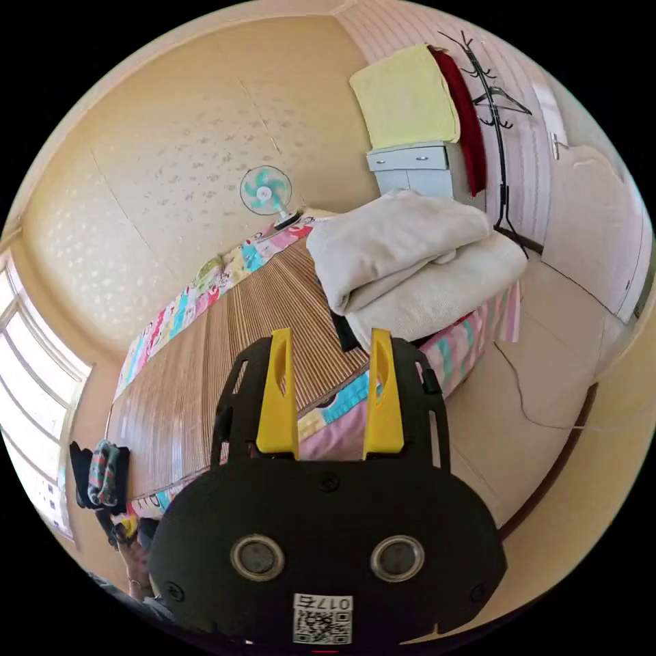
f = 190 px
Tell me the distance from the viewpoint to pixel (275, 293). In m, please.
The camera's distance to pixel (275, 293) comes out to 0.72 m.
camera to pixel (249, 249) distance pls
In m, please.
The estimated depth of pixel (249, 249) from the camera is 1.33 m.
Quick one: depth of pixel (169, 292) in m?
Along the camera's viewing axis, pixel (169, 292) is 1.50 m out.
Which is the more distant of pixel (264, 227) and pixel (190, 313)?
Checking pixel (264, 227) against pixel (190, 313), the farther from the camera turns out to be pixel (264, 227).
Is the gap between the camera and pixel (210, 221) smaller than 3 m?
Yes.
